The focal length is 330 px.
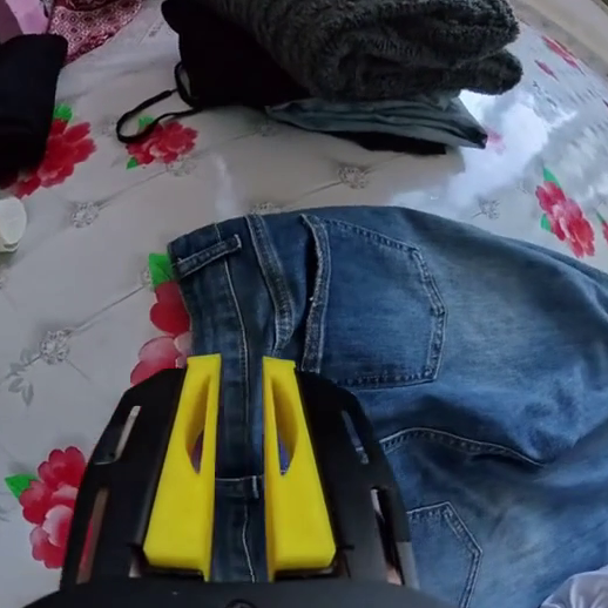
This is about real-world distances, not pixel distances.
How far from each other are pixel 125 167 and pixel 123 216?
0.07 metres

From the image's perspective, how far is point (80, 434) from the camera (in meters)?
0.23

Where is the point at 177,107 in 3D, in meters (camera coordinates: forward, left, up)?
(0.377, 0.152, 0.264)

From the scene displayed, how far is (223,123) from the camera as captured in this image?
376 mm

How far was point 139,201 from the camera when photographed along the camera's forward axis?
0.32m

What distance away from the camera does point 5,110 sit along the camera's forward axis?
0.787 feet

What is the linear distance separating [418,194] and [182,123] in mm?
298

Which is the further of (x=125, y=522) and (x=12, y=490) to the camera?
(x=12, y=490)

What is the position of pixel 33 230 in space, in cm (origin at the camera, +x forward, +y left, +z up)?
(28.3, 29.1, 9.5)

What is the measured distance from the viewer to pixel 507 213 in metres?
0.42

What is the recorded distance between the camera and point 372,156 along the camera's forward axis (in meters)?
0.40

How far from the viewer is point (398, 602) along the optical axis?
42mm

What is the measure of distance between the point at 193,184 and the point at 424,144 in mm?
304

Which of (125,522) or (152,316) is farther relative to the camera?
(152,316)

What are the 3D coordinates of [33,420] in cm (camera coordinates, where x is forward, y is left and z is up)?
(22.0, 24.5, -9.9)

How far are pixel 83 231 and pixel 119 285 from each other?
0.269 feet

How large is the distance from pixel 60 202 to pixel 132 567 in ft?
1.28

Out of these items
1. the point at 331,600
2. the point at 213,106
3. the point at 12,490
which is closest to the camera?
the point at 331,600

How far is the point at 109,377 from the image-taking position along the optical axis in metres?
0.25

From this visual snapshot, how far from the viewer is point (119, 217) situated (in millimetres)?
306

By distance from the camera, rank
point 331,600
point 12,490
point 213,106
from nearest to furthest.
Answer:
point 331,600, point 12,490, point 213,106

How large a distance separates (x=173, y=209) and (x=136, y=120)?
0.17 m

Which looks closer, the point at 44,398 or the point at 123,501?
the point at 123,501
